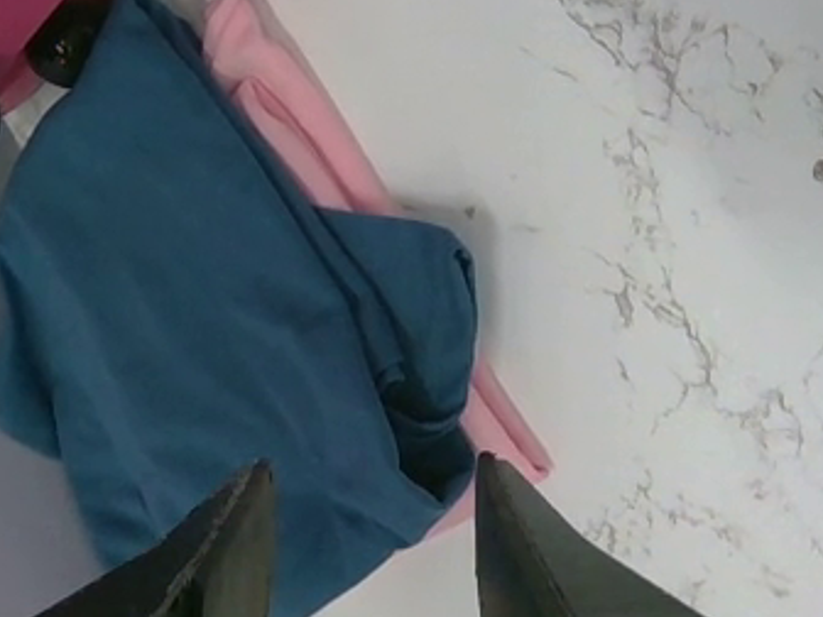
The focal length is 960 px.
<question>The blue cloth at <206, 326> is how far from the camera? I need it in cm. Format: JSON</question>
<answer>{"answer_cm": 36.8}</answer>
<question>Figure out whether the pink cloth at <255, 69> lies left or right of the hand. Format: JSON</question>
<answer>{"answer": "left"}</answer>
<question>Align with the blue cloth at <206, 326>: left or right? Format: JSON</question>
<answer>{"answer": "left"}</answer>
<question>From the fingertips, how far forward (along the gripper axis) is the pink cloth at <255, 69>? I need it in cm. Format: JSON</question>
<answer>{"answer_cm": 21.5}</answer>
